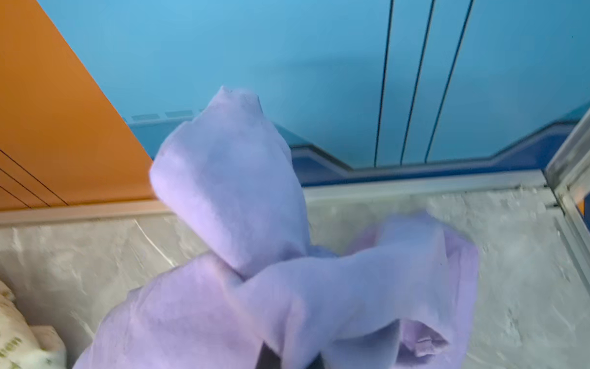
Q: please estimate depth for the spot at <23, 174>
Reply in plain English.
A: From the viewpoint of this photo, the spot at <23, 174> is 51.3 cm away.
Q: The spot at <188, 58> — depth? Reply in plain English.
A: Measured from the camera, the spot at <188, 58> is 34.3 cm away.
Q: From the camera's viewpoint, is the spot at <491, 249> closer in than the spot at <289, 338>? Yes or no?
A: no
